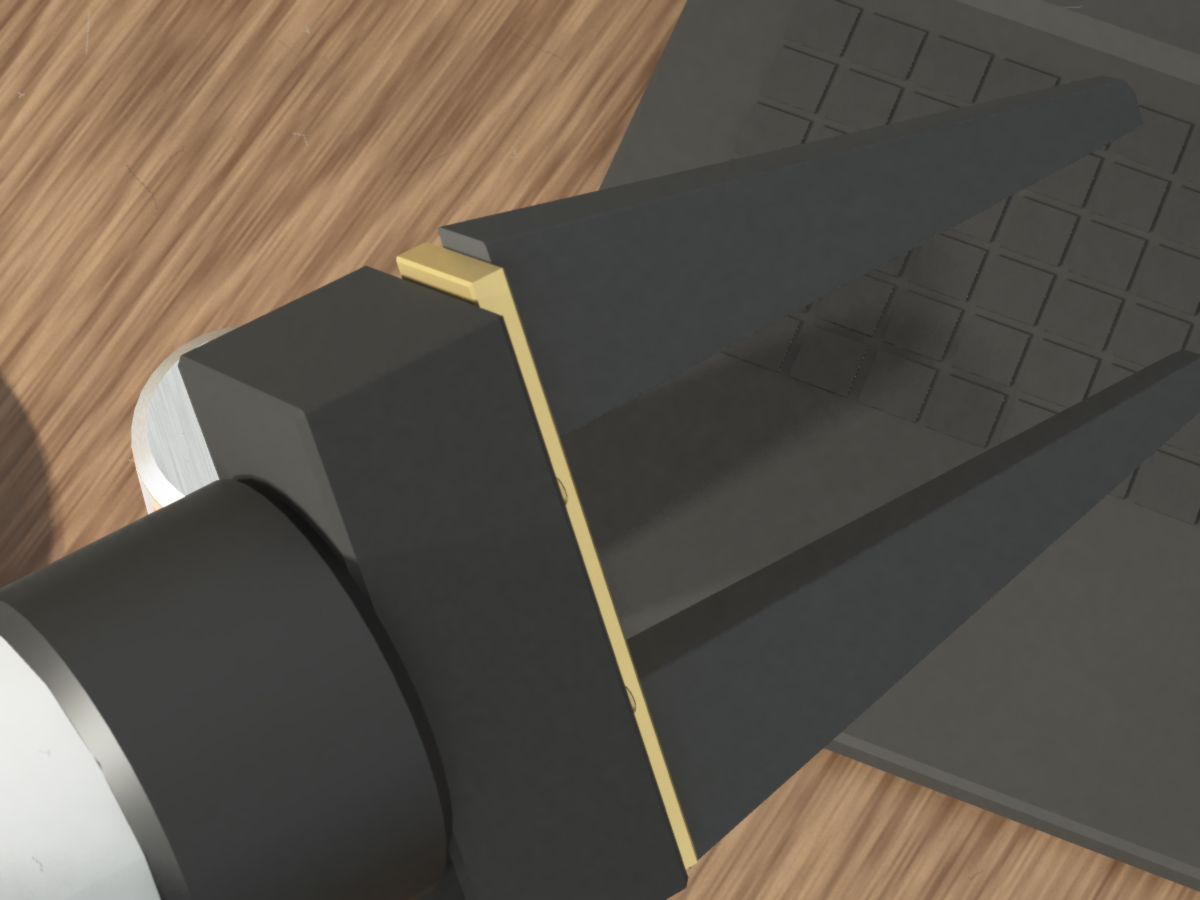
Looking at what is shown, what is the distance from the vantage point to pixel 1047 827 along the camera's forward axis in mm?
946

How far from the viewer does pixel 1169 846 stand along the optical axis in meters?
0.938

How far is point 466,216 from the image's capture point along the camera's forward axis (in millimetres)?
1025

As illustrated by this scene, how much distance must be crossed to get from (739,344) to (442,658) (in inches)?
18.85

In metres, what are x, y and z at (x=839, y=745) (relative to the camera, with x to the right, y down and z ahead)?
(0.060, 0.074, 0.953)

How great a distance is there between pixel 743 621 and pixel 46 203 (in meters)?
0.501

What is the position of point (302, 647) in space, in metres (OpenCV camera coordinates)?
(-0.039, 0.026, 0.504)

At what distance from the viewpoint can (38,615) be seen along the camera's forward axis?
1.661 ft

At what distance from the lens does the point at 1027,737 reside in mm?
949

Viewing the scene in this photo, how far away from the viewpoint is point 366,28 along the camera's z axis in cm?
104.9

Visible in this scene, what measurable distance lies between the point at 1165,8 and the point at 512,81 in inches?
7.00

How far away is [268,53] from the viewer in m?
1.046

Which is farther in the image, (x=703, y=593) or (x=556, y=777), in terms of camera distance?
(x=703, y=593)

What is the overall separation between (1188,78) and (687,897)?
26.6 centimetres

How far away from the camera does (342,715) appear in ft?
1.654

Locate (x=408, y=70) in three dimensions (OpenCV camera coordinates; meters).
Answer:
(-0.053, -0.104, 1.044)

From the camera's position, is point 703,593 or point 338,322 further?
point 703,593

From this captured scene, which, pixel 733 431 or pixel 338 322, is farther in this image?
pixel 733 431

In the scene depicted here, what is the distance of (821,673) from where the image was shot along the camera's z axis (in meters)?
0.573

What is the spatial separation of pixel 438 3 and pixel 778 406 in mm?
158

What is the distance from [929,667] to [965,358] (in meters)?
0.087
